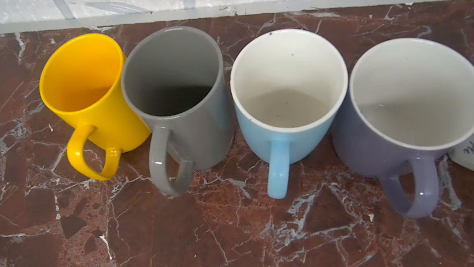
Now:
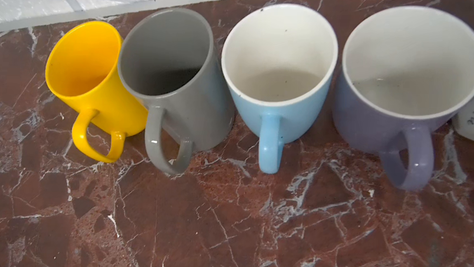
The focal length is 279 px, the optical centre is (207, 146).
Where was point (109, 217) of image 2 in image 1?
[101, 238]
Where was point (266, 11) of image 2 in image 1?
[275, 35]
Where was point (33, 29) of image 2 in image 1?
[20, 35]
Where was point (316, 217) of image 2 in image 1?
[317, 241]
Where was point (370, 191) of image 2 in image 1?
[370, 215]
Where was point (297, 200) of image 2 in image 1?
[298, 223]
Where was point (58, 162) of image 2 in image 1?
[46, 177]
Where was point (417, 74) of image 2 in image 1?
[416, 102]
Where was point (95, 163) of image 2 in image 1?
[86, 179]
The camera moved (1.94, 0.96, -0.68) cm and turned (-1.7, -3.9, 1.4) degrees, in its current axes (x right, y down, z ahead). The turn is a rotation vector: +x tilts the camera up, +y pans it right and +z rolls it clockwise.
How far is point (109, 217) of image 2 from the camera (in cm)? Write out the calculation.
In image 1: (101, 238)
Lens distortion: small, but non-square pixels can throw off triangulation
Estimated depth ≈ 30.9 cm
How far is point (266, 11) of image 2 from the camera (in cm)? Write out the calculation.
In image 1: (275, 35)
Lens distortion: small, but non-square pixels can throw off triangulation
Estimated depth ≈ 21.9 cm
